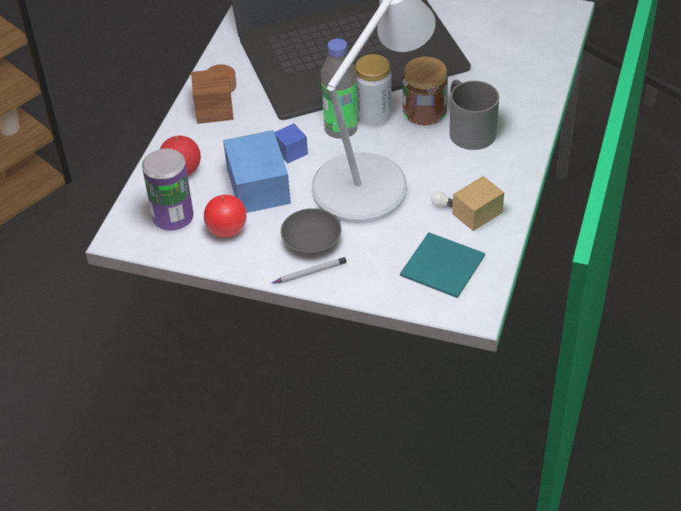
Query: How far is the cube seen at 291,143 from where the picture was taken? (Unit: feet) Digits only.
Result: 7
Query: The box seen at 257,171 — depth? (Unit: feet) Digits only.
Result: 7
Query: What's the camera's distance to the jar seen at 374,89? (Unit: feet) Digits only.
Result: 7
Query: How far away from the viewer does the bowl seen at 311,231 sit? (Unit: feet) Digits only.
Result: 7
